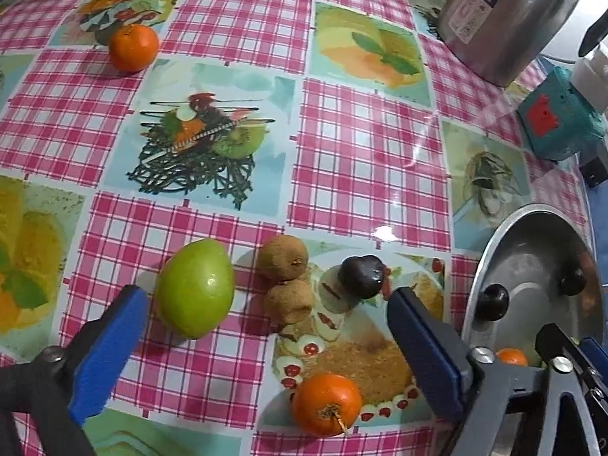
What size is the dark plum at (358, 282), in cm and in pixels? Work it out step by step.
Actual size ~ 2.5 cm
Endpoints: (354, 298), (367, 255)
Apparent size = sqrt((367 - 354)**2 + (298 - 255)**2) = 45 px
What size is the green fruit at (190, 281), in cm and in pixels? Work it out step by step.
Actual size ~ 3.9 cm
Endpoints: (171, 257), (222, 321)
Apparent size = sqrt((222 - 171)**2 + (321 - 257)**2) = 82 px
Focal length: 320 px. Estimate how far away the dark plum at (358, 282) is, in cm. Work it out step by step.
Depth = focal length * actual size / apparent size = 320 * 2.5 / 45 = 17.8 cm
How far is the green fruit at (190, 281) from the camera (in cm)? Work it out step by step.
Depth = focal length * actual size / apparent size = 320 * 3.9 / 82 = 15.2 cm
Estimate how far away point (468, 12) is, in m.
0.245
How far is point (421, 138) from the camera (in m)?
0.232
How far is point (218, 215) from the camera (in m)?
0.189
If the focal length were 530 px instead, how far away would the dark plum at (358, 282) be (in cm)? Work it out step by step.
Depth = focal length * actual size / apparent size = 530 * 2.5 / 45 = 29.4 cm
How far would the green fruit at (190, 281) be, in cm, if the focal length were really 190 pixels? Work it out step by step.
Depth = focal length * actual size / apparent size = 190 * 3.9 / 82 = 9.0 cm
